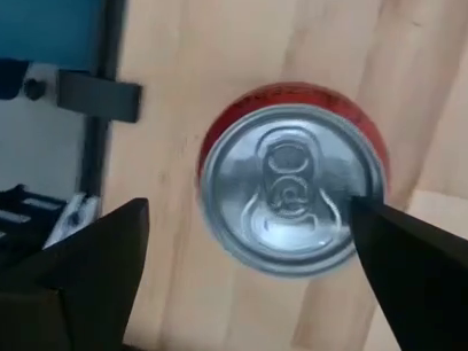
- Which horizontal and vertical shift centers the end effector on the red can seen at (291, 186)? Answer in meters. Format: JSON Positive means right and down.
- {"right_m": 0.010, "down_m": -0.008}
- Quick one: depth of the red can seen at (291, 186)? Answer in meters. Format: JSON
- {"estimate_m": 0.105}
